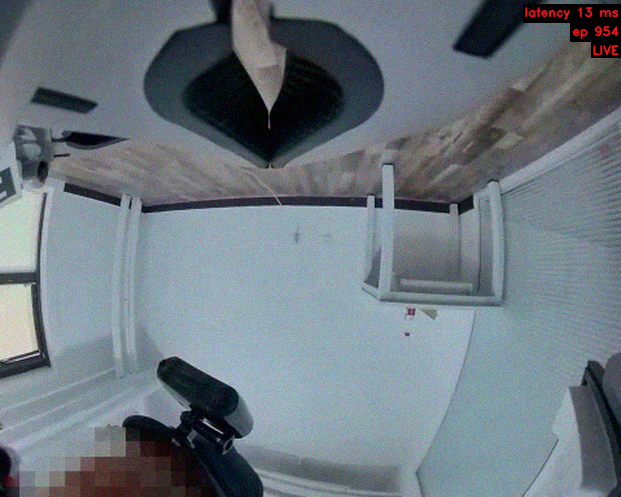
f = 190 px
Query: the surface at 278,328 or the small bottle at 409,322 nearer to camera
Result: the small bottle at 409,322
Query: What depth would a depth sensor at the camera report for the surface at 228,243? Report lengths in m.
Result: roughly 1.72 m
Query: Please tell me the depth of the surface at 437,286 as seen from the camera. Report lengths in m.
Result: roughly 1.04 m
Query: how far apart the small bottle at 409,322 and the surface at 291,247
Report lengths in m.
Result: roughly 1.06 m
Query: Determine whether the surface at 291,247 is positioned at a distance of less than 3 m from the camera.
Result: yes
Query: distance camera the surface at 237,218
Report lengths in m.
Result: roughly 1.73 m
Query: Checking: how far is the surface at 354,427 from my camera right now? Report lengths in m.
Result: roughly 1.42 m
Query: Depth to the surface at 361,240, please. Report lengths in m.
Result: roughly 1.61 m
